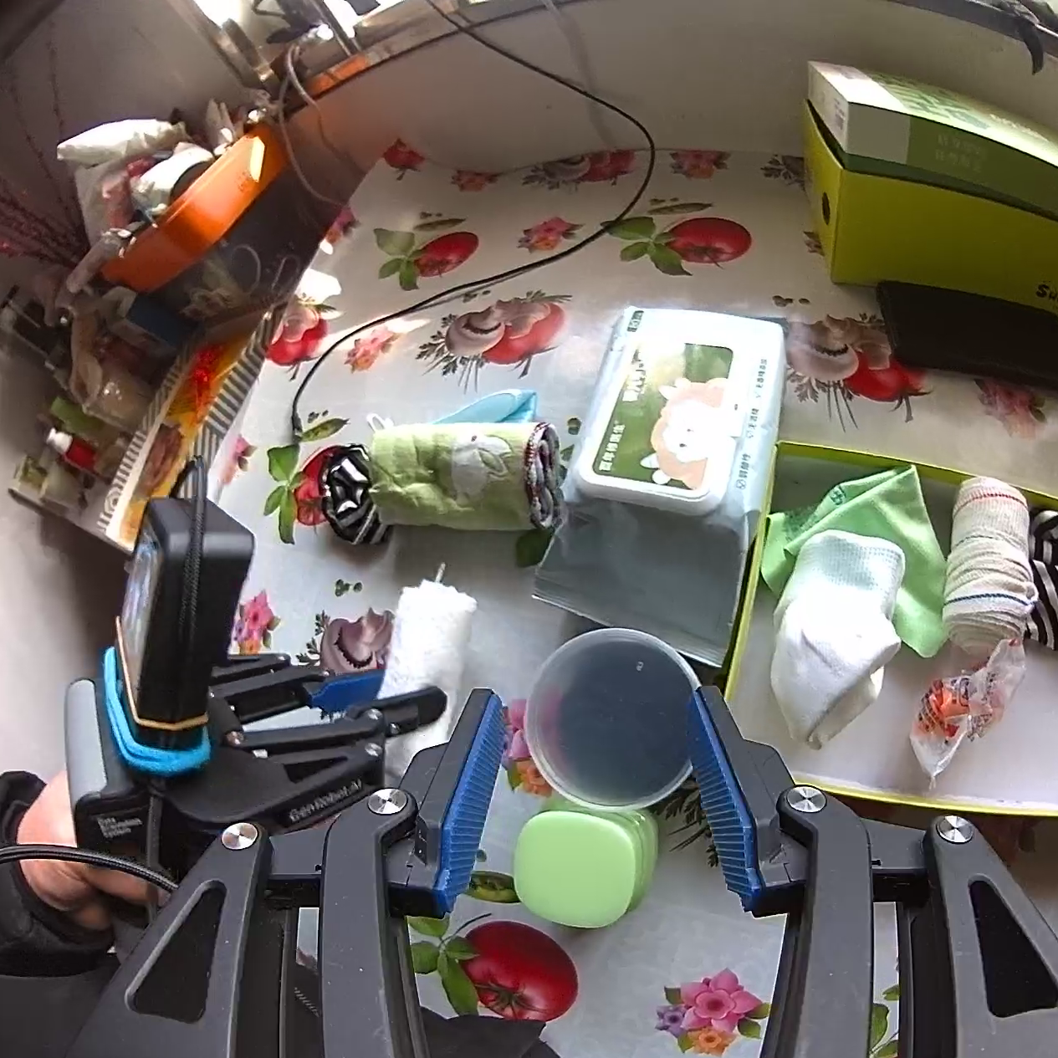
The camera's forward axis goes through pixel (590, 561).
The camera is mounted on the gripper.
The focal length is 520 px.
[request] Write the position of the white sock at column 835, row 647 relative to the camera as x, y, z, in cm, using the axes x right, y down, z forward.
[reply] (8.8, 2.9, 17.0)
